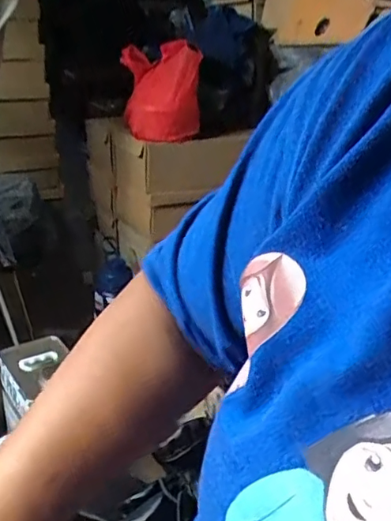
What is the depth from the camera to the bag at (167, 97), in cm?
111.1
